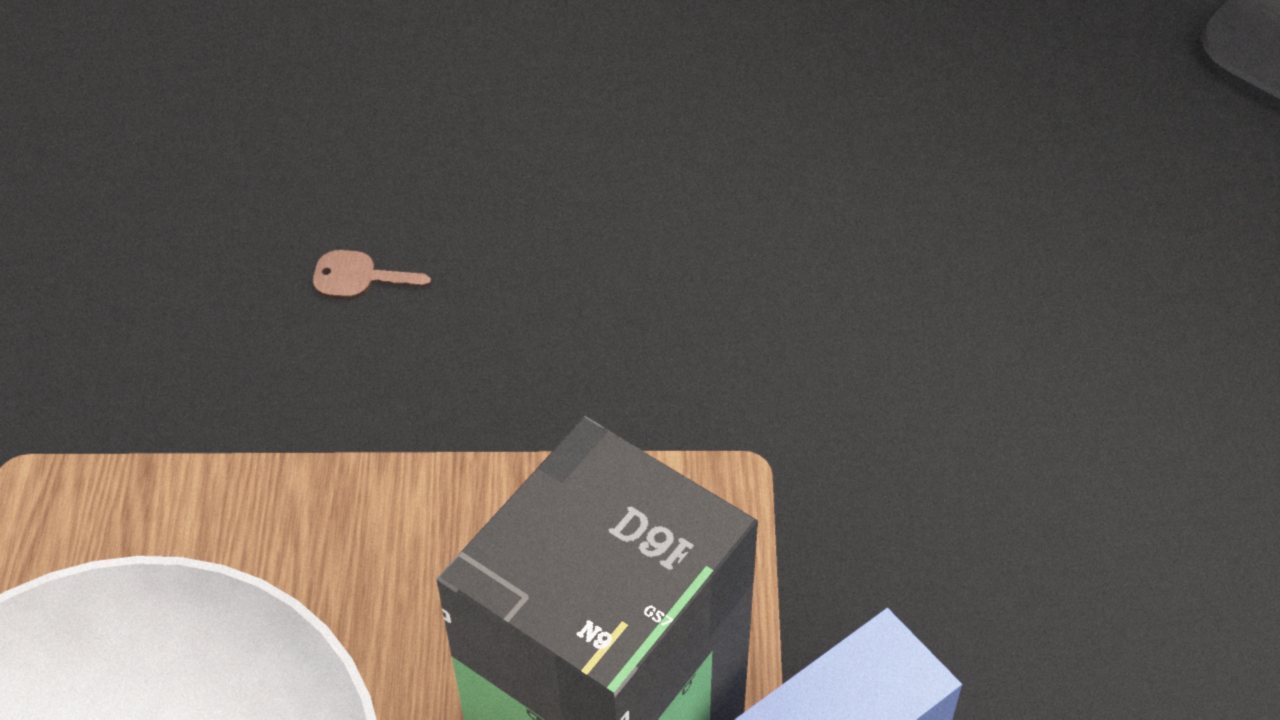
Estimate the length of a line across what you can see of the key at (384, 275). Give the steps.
Actual span ≈ 4.6 cm
Edge pixels: (314, 275), (424, 275)
Span in pixels = 424 − 314 = 110 px
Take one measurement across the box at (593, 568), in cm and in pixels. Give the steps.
Actual span ≈ 9.5 cm
Edge pixels: (445, 568), (754, 568)
Span in pixels = 754 − 445 = 309 px
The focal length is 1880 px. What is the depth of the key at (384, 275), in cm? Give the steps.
Distance from the camera = focal length × actual span ÷ span in pixels = 1880 × 4.6 ÷ 110 = 78.6 cm
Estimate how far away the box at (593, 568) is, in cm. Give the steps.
Distance from the camera = focal length × actual span ÷ span in pixels = 1880 × 9.5 ÷ 309 = 57.8 cm
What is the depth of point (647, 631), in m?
0.533
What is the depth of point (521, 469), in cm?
72.3
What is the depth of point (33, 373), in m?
0.755
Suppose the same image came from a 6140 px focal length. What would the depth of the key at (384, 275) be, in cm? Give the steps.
Distance from the camera = focal length × actual span ÷ span in pixels = 6140 × 4.6 ÷ 110 = 256.8 cm
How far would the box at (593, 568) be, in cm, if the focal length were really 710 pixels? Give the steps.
Distance from the camera = focal length × actual span ÷ span in pixels = 710 × 9.5 ÷ 309 = 21.8 cm
